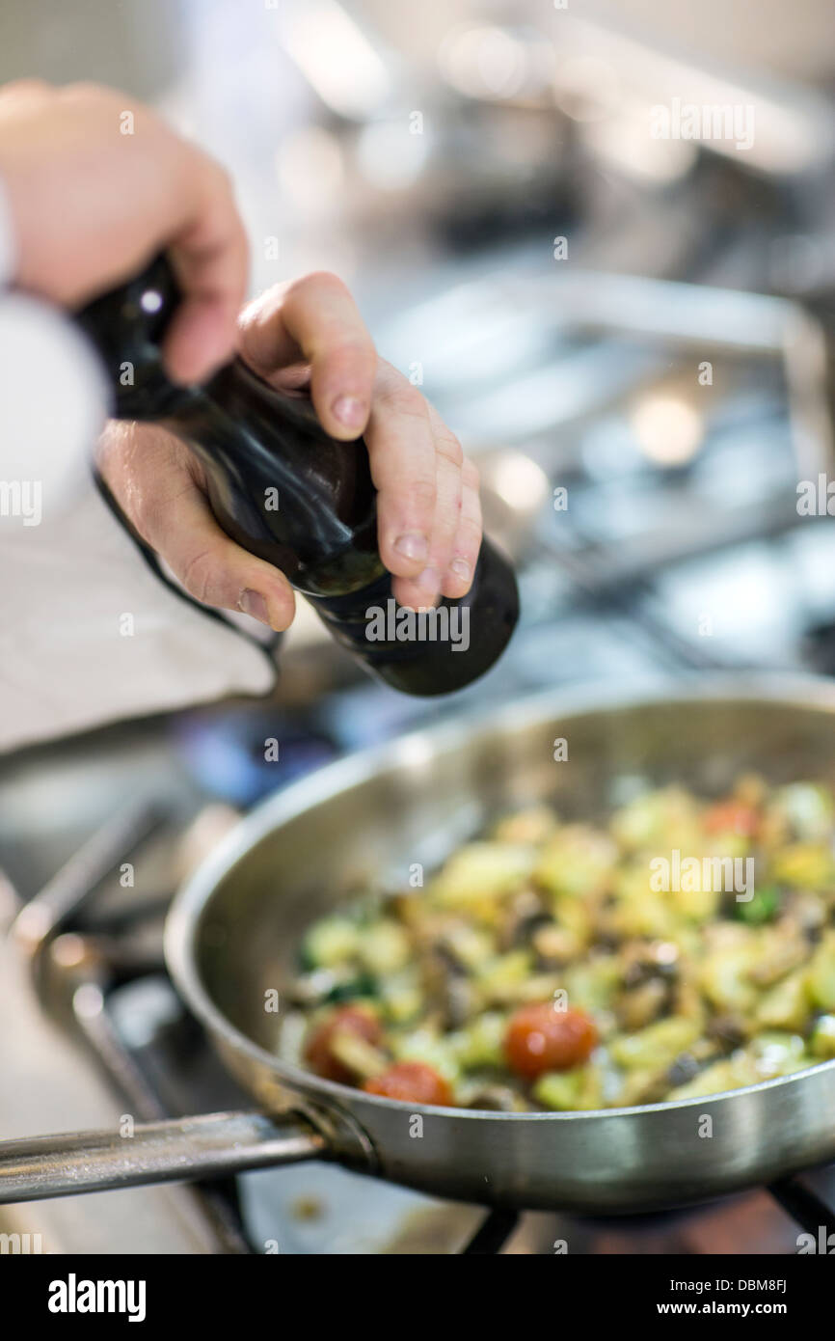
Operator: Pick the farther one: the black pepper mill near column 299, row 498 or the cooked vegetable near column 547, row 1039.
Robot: The cooked vegetable.
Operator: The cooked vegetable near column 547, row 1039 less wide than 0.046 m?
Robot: Yes.
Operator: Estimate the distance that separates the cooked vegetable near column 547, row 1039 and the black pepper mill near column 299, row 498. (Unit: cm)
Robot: 27.2 cm.
